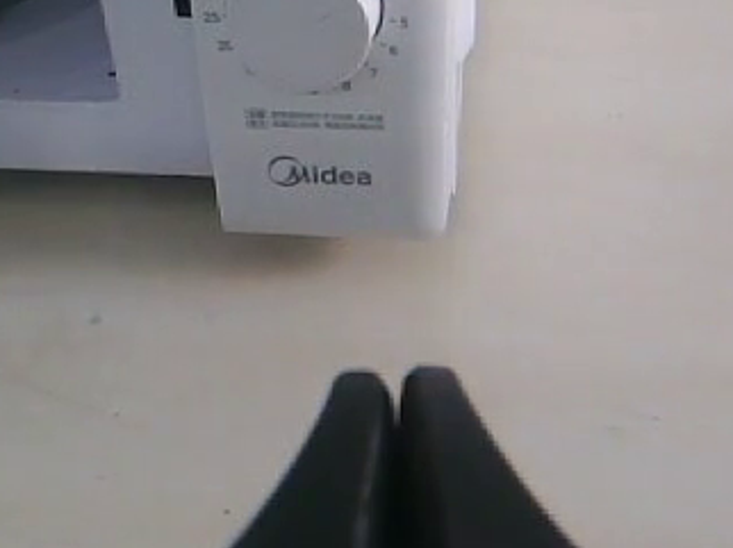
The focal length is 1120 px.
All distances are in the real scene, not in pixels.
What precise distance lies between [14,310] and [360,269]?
121 mm

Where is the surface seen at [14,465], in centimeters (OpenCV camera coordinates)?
(-10.4, 5.6, 34.8)

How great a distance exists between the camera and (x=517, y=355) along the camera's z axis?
1.217ft

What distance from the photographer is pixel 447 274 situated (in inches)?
15.85

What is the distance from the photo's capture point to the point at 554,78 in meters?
0.502

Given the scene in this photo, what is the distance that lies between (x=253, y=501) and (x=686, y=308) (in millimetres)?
159

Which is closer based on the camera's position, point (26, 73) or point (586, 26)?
point (26, 73)

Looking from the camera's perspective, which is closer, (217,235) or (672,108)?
(217,235)

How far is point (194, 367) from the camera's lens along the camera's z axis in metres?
0.374

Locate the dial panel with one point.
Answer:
(306, 14)

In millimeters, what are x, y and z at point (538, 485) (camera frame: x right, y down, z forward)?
(50, 61, 331)

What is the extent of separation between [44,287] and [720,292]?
0.781 ft

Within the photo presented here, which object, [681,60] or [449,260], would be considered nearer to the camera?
[449,260]

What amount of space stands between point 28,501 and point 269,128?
132 mm

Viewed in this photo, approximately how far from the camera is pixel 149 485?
339mm

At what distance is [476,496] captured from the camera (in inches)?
3.59

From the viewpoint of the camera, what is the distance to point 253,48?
331mm

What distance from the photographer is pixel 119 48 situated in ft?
1.273
